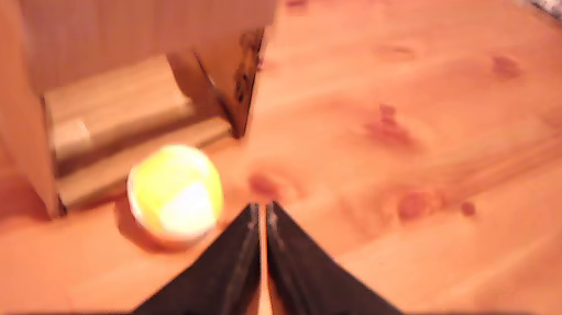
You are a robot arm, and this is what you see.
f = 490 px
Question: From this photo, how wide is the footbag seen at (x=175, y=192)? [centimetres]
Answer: Close to 5.8 centimetres.

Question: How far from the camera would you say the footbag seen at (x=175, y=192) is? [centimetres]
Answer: Depth: 29.0 centimetres.

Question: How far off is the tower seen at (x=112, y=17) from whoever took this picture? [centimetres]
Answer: Maybe 23.8 centimetres.

